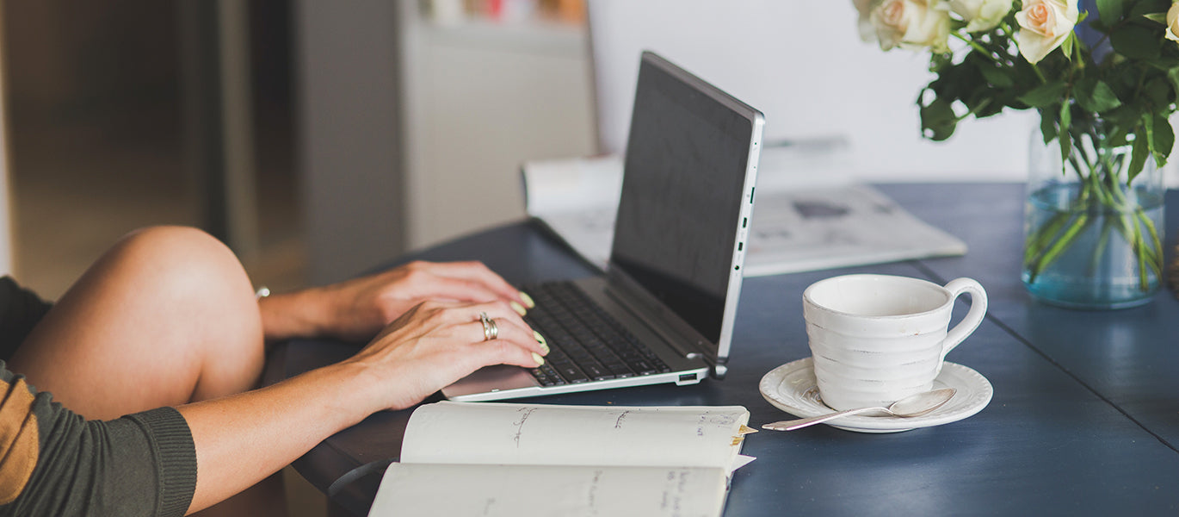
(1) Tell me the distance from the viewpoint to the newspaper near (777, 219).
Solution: 156.5cm
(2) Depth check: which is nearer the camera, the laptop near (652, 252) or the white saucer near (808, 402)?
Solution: the white saucer
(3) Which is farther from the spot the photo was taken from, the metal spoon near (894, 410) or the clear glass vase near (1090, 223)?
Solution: the clear glass vase
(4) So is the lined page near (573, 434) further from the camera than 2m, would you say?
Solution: no
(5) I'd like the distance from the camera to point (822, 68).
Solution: 202.0cm
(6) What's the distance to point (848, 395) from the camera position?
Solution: 108.5cm
